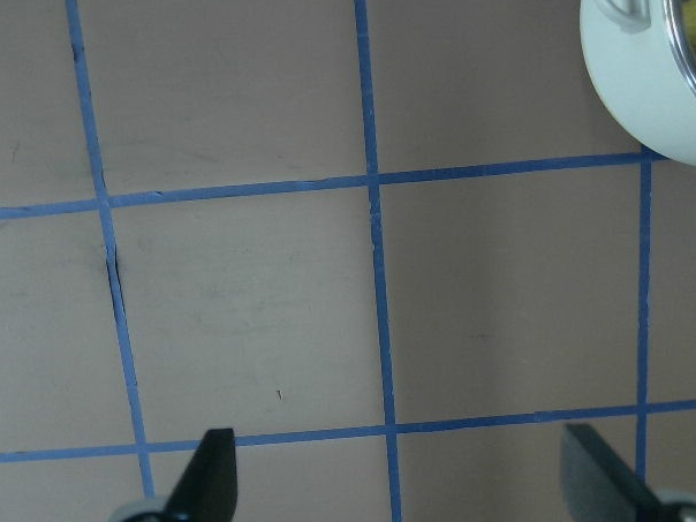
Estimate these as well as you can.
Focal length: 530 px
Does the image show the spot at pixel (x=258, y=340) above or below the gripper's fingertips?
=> above
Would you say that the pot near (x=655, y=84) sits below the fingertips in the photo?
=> no
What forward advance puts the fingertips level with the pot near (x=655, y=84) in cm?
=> 21.2
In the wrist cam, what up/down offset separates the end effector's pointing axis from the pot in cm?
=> up: 14.5
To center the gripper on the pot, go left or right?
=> right
